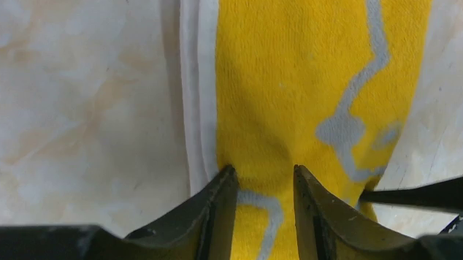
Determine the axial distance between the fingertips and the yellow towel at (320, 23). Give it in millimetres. 51 mm
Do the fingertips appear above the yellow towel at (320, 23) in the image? no
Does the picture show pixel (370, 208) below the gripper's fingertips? yes
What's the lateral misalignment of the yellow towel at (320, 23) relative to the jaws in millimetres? right 27 mm
